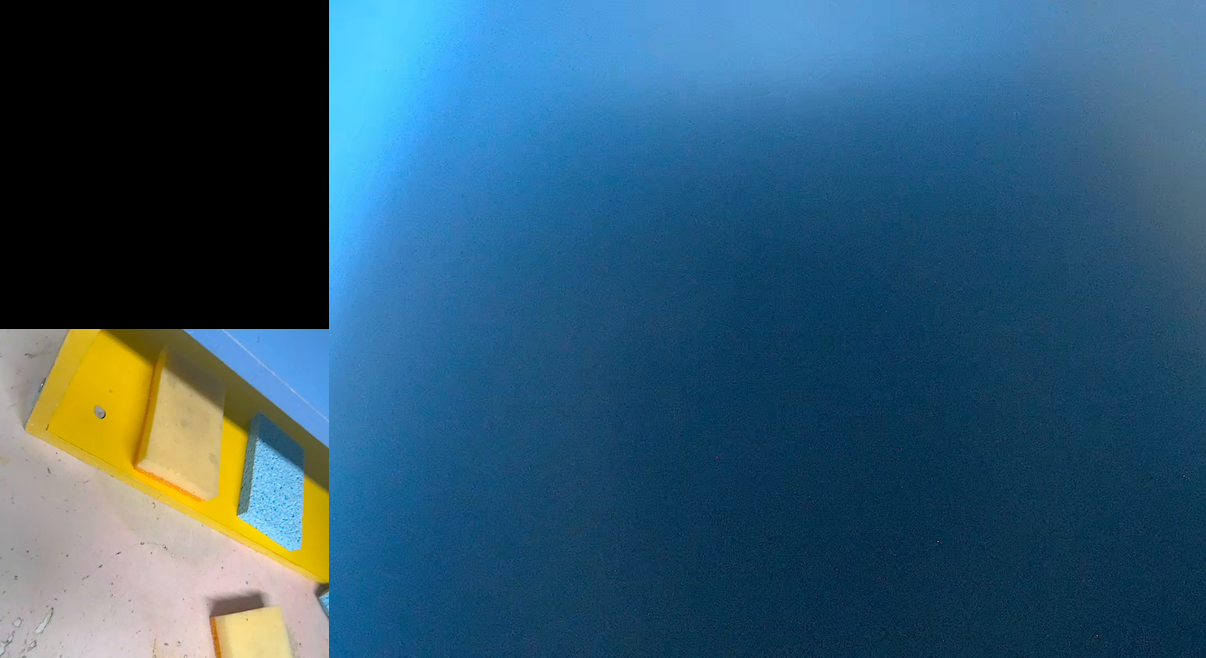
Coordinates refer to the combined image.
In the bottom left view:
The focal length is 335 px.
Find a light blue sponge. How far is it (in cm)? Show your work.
Pixel: (271, 485)
Edges: (269, 538), (274, 423)
Apparent size = √((274 - 269)² + (538 - 423)²) = 115 px
Physical size ≈ 11.9 cm
Distance = focal length · physical size / apparent size = 335 · 11.9 / 115 = 34.7 cm
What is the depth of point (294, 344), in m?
0.178
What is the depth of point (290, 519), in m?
0.334
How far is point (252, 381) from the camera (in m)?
0.163
